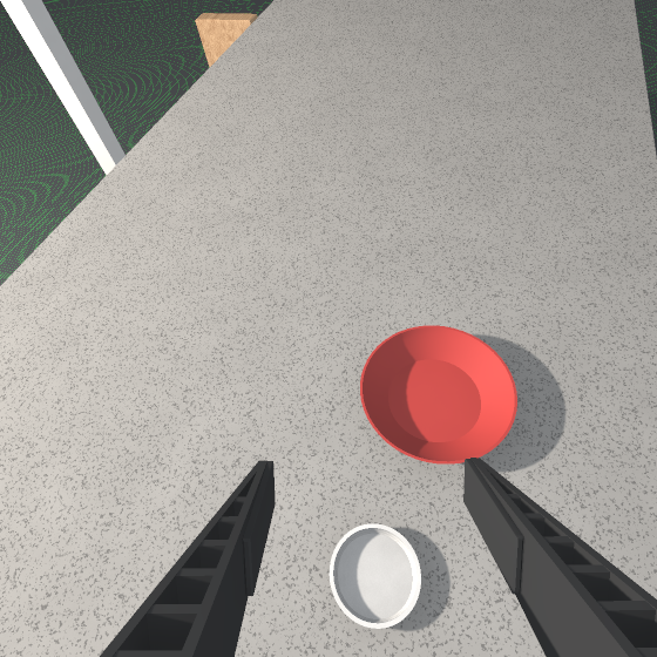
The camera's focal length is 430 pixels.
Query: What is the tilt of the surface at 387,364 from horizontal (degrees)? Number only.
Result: 40
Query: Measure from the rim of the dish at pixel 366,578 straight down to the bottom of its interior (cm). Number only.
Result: 0.9
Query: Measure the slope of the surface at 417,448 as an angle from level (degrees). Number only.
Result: 42
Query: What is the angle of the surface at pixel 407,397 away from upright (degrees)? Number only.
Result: 90
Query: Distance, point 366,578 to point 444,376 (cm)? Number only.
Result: 18.1
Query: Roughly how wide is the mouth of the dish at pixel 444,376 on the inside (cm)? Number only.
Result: 12.7
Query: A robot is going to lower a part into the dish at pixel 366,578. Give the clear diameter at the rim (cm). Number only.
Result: 5.9
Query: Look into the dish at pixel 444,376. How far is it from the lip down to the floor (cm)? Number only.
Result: 2.1
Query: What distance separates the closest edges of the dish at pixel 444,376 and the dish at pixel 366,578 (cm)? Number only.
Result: 5.4
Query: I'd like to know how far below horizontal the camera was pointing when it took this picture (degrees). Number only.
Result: 55
